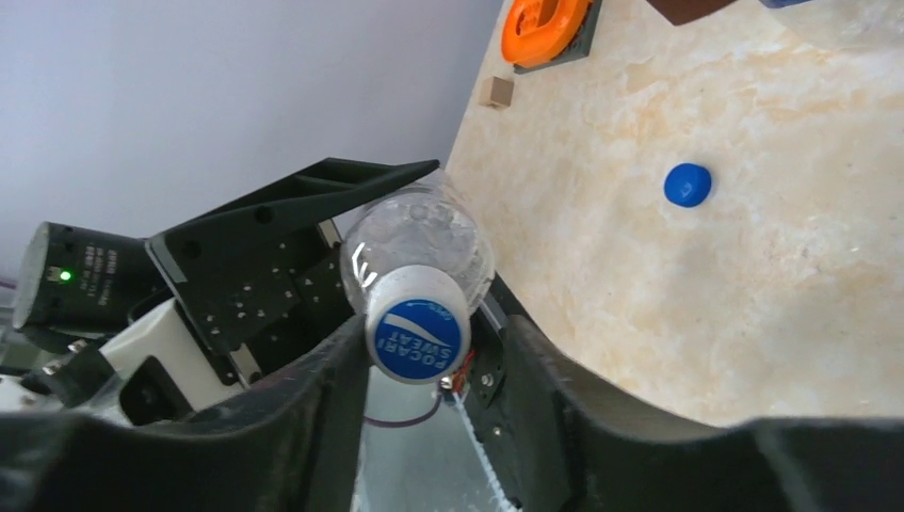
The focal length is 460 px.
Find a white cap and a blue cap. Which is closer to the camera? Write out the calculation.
White cap: pixel (419, 319), depth ≈ 12.8 cm
Blue cap: pixel (689, 180), depth ≈ 31.4 cm
Compare the depths: 12.8 < 31.4
Closer: white cap
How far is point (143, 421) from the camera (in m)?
0.173
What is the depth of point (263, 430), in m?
0.062
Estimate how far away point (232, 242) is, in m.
0.199
